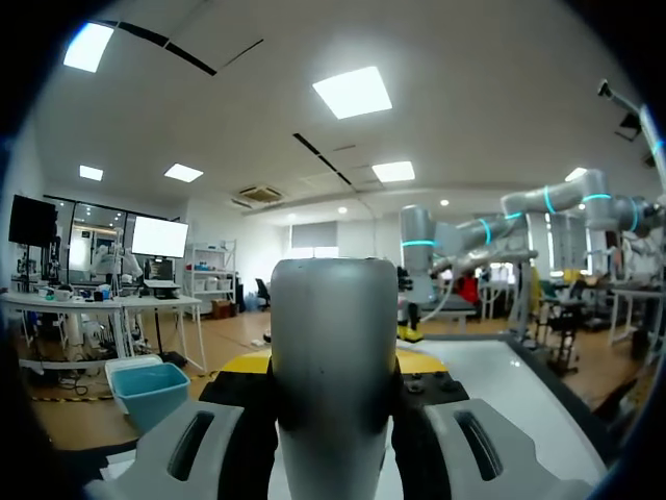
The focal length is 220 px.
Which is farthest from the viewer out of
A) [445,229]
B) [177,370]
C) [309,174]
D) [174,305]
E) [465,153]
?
[309,174]

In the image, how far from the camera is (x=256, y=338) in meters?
3.05

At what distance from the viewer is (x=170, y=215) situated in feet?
14.20

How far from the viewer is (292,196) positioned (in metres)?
4.50

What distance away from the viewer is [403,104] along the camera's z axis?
1.77 metres

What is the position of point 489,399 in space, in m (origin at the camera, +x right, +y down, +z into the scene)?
(0.297, 0.278, 0.288)

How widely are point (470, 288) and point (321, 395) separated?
4.46 metres

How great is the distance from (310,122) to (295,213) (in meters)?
3.21

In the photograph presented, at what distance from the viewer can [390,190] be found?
13.003ft

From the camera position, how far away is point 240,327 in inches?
139.81

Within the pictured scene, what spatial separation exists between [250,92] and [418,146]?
7.051 ft

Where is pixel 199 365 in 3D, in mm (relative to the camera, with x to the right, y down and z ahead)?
(-1469, 1133, 1791)

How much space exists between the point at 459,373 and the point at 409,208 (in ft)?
1.58

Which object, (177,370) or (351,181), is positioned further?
(351,181)

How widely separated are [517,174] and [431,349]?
383.5 centimetres

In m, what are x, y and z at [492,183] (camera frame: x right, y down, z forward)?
(2.908, -1.396, 3.243)

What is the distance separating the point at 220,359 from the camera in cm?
205.3

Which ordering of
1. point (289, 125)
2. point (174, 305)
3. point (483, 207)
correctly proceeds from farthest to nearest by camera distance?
point (483, 207) → point (289, 125) → point (174, 305)

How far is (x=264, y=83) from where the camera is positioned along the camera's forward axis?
4.749ft

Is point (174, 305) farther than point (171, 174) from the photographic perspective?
No

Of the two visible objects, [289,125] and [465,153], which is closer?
[289,125]

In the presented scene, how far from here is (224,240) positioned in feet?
15.90

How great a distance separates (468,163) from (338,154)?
1.99 meters
